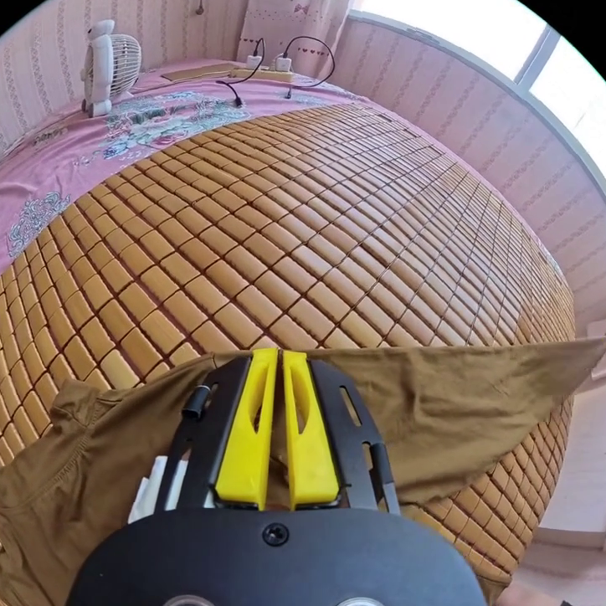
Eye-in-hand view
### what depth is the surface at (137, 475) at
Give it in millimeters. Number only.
122

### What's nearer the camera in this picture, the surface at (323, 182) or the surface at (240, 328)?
surface at (240, 328)

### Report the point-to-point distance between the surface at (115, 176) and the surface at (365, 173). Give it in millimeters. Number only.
404

